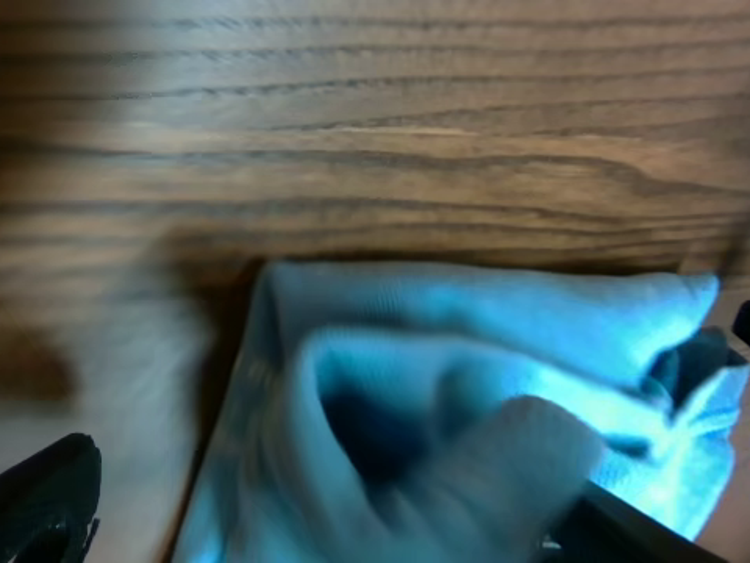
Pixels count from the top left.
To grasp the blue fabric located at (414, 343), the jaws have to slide right.
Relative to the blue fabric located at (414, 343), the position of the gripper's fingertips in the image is lower.
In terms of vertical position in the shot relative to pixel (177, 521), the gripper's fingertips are further up.
